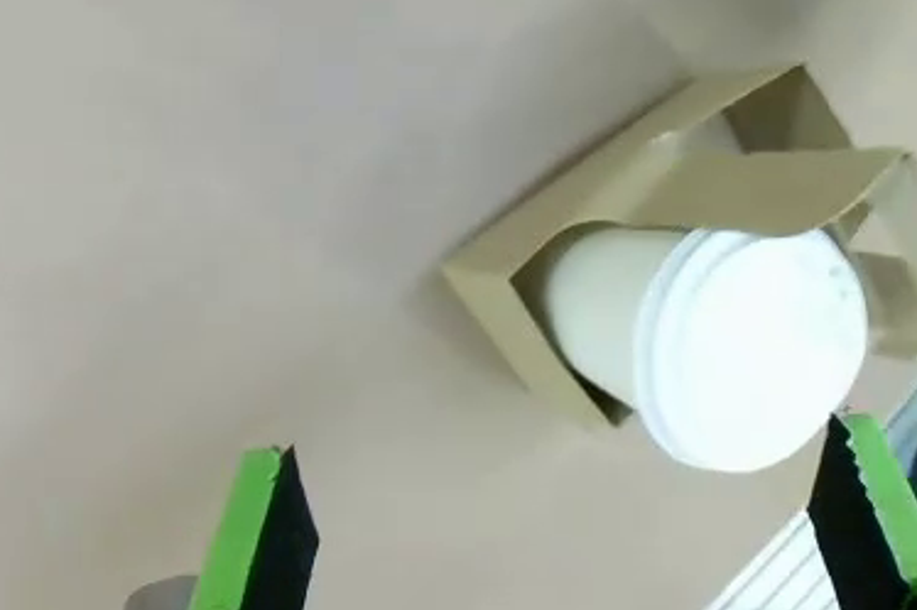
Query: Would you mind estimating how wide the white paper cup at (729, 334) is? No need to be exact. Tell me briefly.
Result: Measured across, the white paper cup at (729, 334) comes to 77 millimetres.
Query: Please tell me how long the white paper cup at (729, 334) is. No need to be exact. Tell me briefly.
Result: The physical length of the white paper cup at (729, 334) comes to roughly 110 millimetres.
